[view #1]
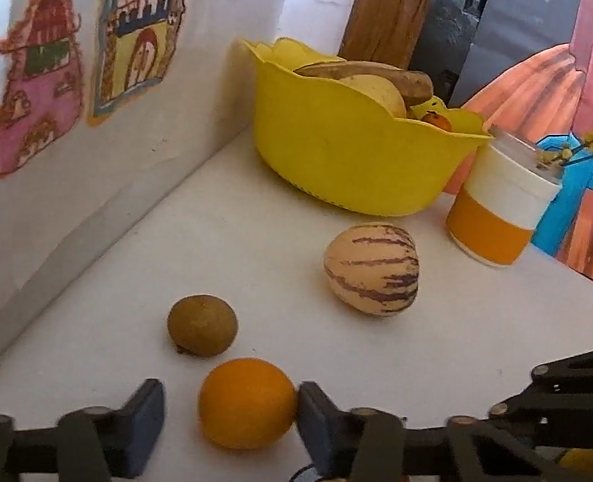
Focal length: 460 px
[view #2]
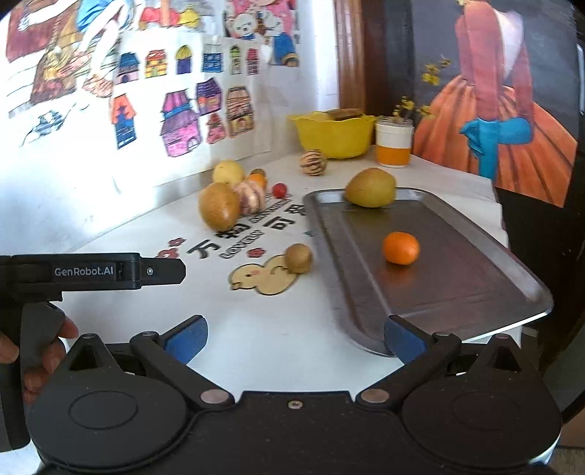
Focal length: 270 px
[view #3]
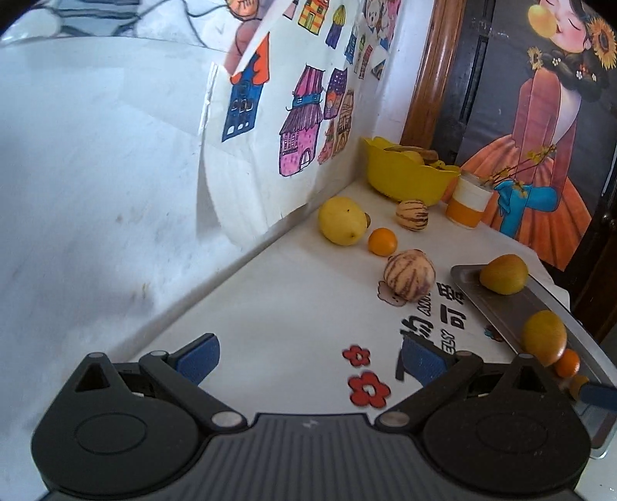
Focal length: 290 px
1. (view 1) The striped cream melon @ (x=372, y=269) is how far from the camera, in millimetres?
233
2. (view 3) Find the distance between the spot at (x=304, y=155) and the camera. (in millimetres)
281
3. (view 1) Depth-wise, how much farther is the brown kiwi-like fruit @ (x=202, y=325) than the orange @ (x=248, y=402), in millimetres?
35
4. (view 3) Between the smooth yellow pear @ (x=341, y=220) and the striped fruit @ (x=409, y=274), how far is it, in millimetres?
99
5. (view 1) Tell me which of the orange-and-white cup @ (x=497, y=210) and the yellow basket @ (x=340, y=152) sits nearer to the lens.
yellow basket
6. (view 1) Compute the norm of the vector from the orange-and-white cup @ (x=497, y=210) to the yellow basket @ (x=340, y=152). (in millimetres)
150
